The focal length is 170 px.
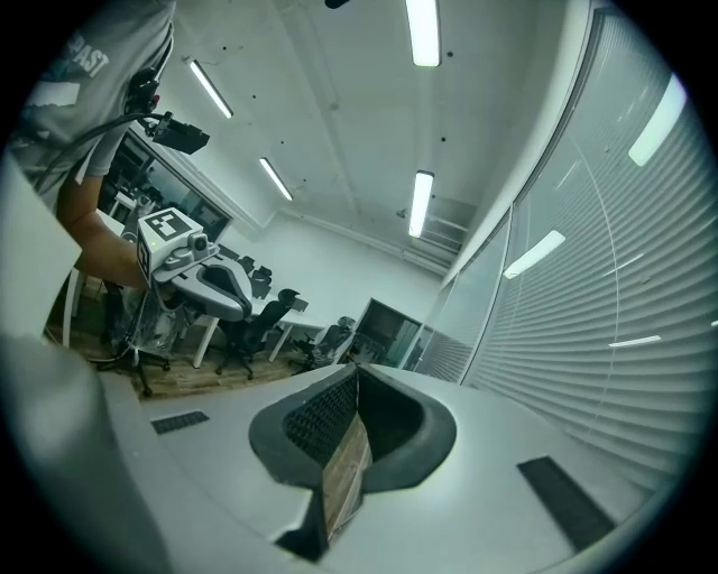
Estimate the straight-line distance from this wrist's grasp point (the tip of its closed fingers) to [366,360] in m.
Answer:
3.757

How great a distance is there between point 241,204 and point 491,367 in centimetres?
560.6

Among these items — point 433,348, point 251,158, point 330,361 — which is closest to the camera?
point 433,348

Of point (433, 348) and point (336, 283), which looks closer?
point (433, 348)

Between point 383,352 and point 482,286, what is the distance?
9.271 feet

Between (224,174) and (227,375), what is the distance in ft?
14.782

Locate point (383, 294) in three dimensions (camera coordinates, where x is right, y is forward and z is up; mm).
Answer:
(523, 3614, -215)

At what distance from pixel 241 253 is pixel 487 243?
5701 mm

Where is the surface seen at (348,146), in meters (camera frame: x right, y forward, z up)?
(-0.180, 2.430, 2.376)

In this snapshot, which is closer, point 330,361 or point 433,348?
point 433,348

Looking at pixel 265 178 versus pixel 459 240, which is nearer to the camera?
pixel 459 240

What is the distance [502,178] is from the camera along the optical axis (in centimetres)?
118.9

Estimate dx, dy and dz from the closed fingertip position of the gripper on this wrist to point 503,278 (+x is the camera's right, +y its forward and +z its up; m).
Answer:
(0.769, 0.628, 0.084)

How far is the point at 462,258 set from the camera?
2.093 metres

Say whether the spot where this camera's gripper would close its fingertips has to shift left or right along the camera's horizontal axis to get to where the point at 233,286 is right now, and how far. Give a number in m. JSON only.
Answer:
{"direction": "left", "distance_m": 0.148}

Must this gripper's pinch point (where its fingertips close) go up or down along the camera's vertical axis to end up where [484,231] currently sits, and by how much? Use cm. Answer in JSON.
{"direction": "up", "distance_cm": 58.1}

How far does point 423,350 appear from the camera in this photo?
1.957 metres

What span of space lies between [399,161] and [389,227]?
1.710 metres

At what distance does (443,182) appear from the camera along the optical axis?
232.8cm

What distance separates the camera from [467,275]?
158.3 cm

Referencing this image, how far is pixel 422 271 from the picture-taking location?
11.567ft

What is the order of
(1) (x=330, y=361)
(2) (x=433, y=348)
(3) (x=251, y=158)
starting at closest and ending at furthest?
(2) (x=433, y=348) < (1) (x=330, y=361) < (3) (x=251, y=158)

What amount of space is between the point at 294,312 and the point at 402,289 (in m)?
2.253

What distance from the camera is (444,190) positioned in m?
2.447

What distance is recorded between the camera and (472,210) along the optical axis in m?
2.493

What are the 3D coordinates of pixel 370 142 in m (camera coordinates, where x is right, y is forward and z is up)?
(0.190, 2.229, 2.256)

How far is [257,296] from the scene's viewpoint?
238.4 centimetres
